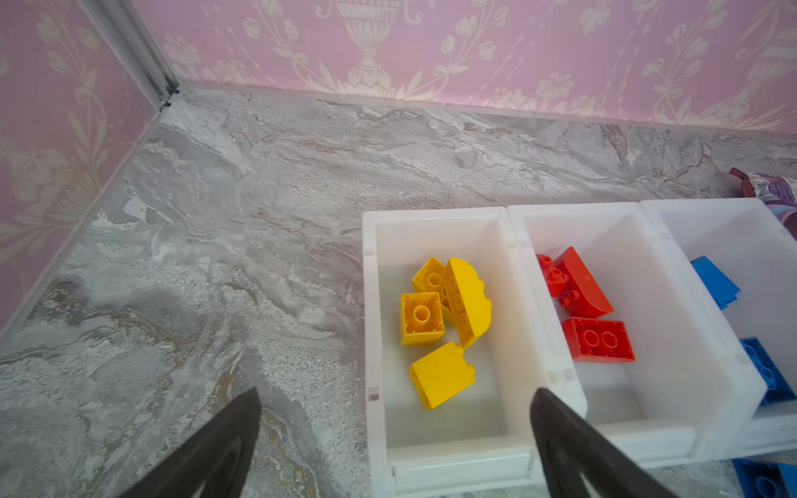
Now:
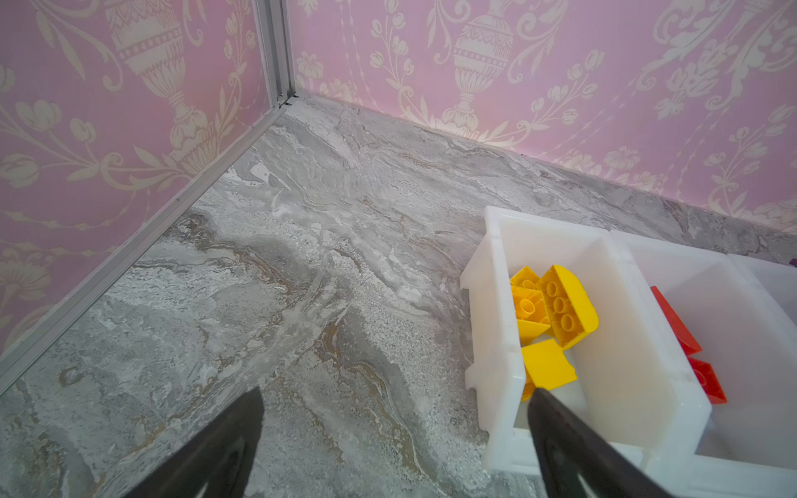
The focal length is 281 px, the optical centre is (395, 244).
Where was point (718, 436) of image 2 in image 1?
[630, 391]
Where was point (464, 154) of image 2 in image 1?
[376, 123]
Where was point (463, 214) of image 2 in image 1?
[373, 202]
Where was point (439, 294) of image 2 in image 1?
[345, 307]
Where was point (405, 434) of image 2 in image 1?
[307, 473]
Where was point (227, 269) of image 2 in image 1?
[105, 340]
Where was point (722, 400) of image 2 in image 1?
[631, 359]
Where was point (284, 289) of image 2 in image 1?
[171, 347]
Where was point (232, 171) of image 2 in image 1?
[102, 215]
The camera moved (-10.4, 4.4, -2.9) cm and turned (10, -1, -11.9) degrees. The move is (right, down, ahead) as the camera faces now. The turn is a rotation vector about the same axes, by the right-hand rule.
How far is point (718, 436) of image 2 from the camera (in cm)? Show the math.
Same point in image 1: (630, 391)
Lens distortion: small, but non-square pixels can throw off triangulation
Estimated depth ~ 24.3 cm
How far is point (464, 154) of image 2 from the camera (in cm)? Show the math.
Same point in image 1: (376, 123)
Lens distortion: small, but non-square pixels can throw off triangulation
Estimated depth ~ 44.7 cm
